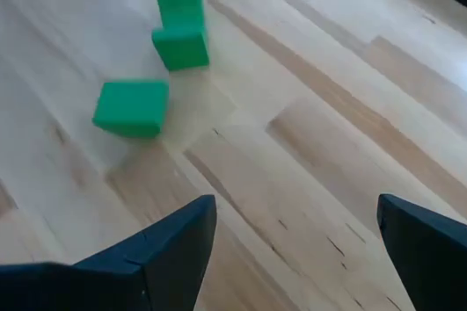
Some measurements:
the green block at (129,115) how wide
3.9 centimetres
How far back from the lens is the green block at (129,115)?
15.9 centimetres
